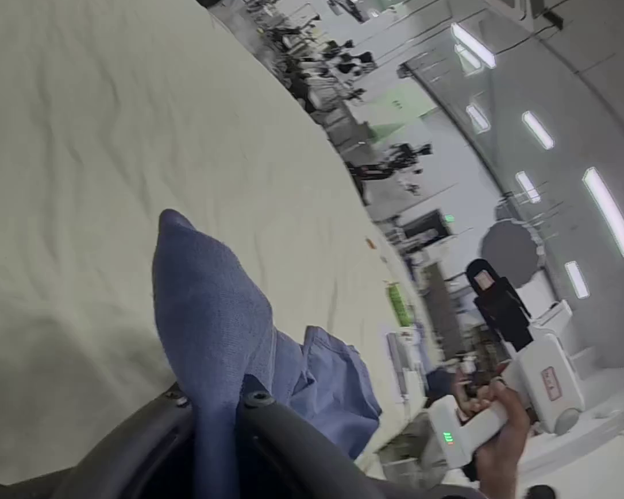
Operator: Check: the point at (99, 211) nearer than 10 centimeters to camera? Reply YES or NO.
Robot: NO.
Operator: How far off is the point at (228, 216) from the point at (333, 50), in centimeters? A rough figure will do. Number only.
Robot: 635
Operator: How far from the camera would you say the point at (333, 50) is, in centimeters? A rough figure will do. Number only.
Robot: 549
